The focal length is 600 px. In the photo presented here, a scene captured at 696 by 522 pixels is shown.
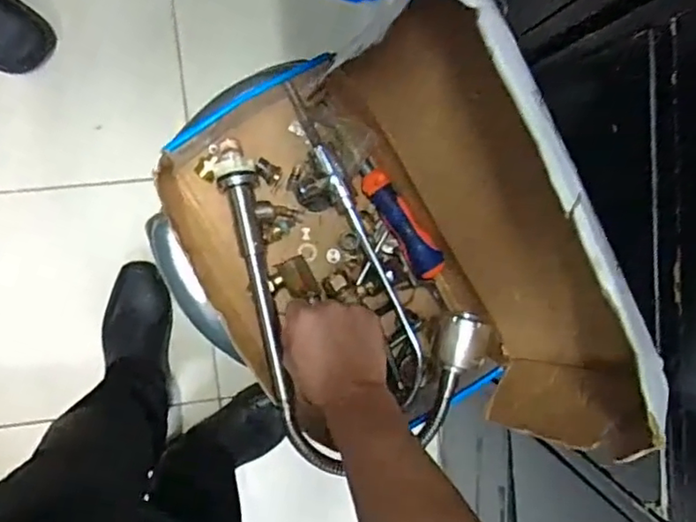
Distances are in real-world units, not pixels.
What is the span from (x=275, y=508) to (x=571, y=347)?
988 millimetres

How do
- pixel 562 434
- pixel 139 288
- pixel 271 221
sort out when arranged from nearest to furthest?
pixel 562 434
pixel 271 221
pixel 139 288

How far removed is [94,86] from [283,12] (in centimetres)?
33.6

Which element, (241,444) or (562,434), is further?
(241,444)

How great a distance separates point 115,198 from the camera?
1.023 metres

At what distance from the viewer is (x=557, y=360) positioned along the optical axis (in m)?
0.517

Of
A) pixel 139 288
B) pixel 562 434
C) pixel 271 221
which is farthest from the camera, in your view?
pixel 139 288

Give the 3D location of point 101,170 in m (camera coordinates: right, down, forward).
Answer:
(-0.419, -0.153, 1.013)

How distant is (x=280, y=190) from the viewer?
59.7 cm

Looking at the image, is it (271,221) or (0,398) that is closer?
(271,221)

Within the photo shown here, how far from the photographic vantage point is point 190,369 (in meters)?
1.039

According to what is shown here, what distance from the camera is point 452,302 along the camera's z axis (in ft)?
2.034

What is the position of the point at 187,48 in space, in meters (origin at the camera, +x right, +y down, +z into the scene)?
(-0.265, -0.350, 0.987)

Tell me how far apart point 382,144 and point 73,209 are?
68.4 cm

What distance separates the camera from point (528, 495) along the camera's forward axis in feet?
2.325

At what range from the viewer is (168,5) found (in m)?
0.979

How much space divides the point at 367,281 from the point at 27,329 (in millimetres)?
712

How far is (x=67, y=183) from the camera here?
1008 millimetres

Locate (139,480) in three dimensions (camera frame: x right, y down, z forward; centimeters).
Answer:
(-26.0, 27.5, 74.7)

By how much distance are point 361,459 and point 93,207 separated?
768 mm

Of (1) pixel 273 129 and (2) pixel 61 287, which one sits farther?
(2) pixel 61 287

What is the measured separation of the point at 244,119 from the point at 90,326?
2.064ft

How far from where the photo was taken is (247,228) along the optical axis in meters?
0.558
